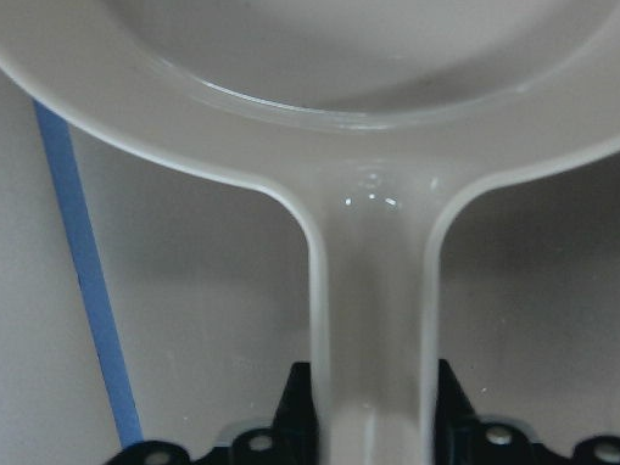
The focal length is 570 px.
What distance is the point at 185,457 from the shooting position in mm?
106

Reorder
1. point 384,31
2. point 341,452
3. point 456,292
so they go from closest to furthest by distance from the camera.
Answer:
point 341,452
point 384,31
point 456,292

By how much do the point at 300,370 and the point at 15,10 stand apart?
11.5 centimetres

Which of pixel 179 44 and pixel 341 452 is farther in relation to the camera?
pixel 179 44

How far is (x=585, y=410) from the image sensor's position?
0.690 ft

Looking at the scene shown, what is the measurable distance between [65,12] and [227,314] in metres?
0.108

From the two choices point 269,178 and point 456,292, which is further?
point 456,292

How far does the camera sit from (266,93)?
0.183m

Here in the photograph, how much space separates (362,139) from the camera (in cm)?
16.7

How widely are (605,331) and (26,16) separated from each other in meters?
0.207

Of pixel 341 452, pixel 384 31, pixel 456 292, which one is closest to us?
pixel 341 452

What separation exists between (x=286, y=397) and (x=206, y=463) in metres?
0.026

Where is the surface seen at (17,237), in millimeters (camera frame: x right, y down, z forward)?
(-103, 2, 203)

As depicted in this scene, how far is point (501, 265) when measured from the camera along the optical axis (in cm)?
19.6

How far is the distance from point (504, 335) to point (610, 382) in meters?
0.045

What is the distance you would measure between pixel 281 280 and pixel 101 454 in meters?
0.106

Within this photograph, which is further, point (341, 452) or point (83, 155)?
point (83, 155)

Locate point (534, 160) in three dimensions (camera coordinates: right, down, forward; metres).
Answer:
(0.053, -0.017, 0.133)

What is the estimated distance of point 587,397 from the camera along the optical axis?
209 millimetres

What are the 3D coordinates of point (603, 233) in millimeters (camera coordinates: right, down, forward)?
(100, 0, 190)

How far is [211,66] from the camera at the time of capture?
0.182 meters

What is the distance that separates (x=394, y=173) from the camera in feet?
0.478

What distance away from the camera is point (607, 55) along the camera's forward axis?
16.1 centimetres
